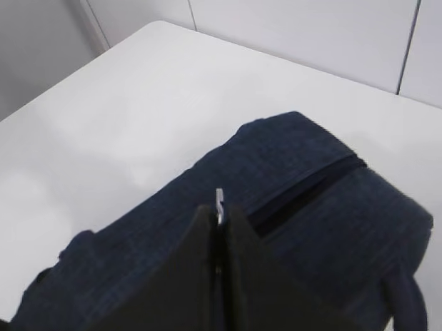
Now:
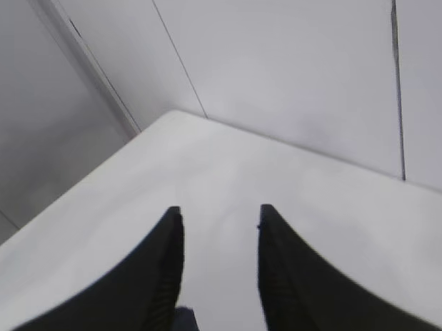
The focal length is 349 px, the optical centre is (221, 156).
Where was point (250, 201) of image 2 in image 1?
[251, 110]
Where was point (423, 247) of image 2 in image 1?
[414, 148]
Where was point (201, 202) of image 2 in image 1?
[200, 110]
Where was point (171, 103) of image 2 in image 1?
[156, 12]
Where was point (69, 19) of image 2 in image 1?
out of view
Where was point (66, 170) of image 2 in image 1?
[26, 80]
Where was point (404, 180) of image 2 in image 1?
[397, 95]
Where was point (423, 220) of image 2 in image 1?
[413, 127]
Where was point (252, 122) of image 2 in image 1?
[250, 35]
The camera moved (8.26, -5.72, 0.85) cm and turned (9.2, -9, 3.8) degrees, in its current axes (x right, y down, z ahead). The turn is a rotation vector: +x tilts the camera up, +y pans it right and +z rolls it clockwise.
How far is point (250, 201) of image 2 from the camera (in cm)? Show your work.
In image 1: (251, 110)
Lens distortion: small
Corrected for the turn = (251, 110) rotated by (-9.2, 9, -3.8) degrees = (306, 162)
Shift in x = 306 - 250 = 56 px
Pixels from centre = 306 - 221 = 85 px
Depth = (focal length × move right - pixels from centre × move ahead) / shift = (349 × 8.26 - 85 × 0.85) / 56 = (2882.74 - 72.25) / 56 = 2810.49 / 56 = 50.2 cm
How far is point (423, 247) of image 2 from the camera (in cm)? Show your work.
In image 1: (414, 148)
Lens distortion: small
Corrected for the turn = (414, 148) rotated by (-9.2, 9, -3.8) degrees = (496, 190)
Shift in x = 496 - 423 = 73 px
Pixels from centre = 496 - 221 = 275 px
Depth = (focal length × move right - pixels from centre × move ahead) / shift = (349 × 8.26 - 275 × 0.85) / 73 = (2882.74 - 233.75) / 73 = 2648.99 / 73 = 36.3 cm
